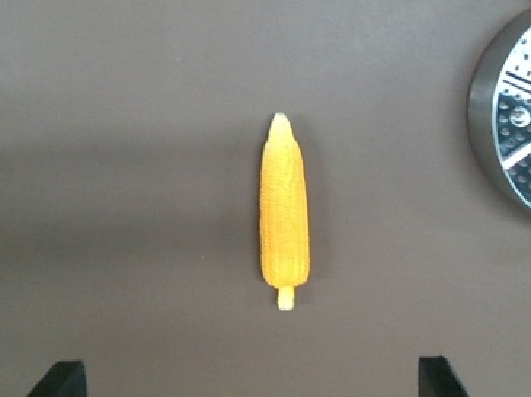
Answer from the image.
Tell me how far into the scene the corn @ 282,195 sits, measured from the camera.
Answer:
~56.7 centimeters
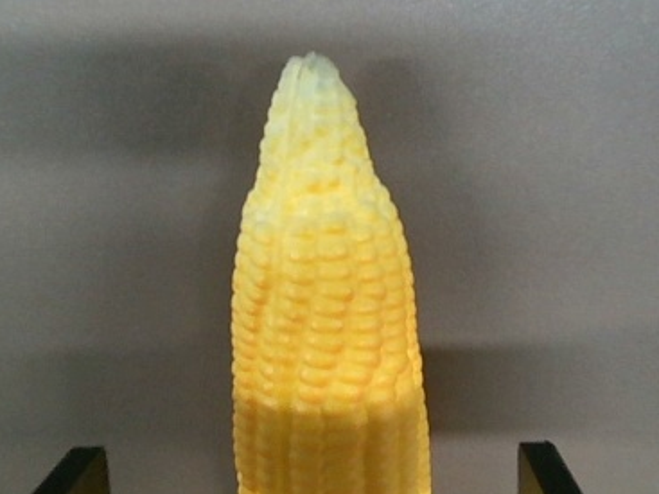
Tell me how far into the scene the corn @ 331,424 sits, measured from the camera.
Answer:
~14.8 centimeters
